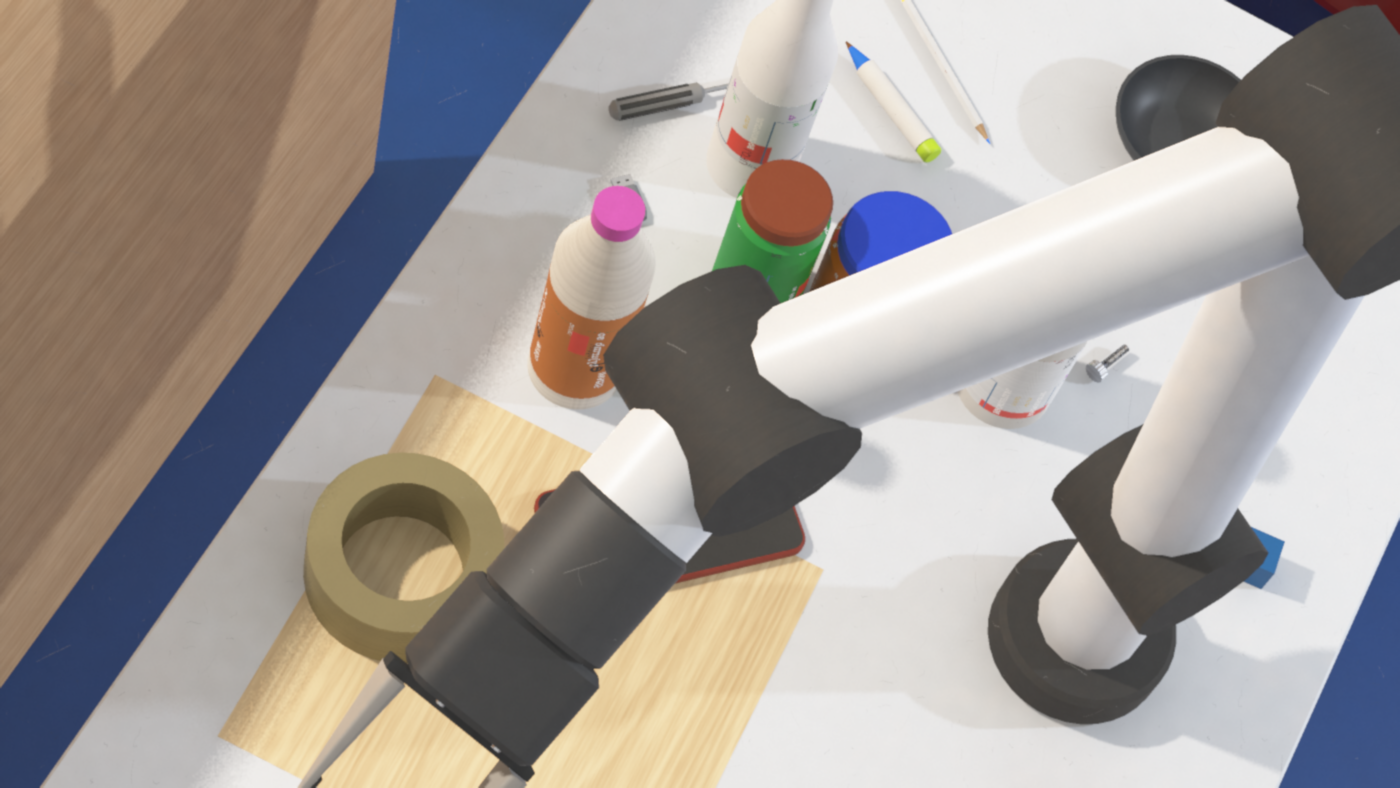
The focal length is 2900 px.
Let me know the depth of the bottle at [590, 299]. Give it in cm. 170 centimeters
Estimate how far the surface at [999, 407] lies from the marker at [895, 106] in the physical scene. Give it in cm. 24 centimeters
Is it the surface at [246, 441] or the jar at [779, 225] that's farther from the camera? The surface at [246, 441]
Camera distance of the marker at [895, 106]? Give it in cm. 195 centimeters
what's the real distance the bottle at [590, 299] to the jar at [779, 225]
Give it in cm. 14 centimeters
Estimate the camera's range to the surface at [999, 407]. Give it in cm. 184 centimeters
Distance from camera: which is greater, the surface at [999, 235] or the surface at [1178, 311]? The surface at [1178, 311]
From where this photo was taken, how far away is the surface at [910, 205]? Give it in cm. 182 centimeters
